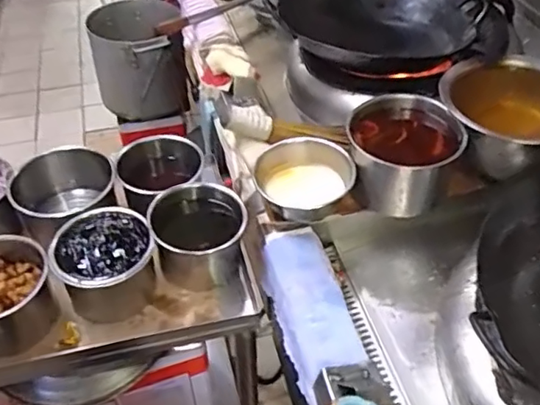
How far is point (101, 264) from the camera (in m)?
0.828
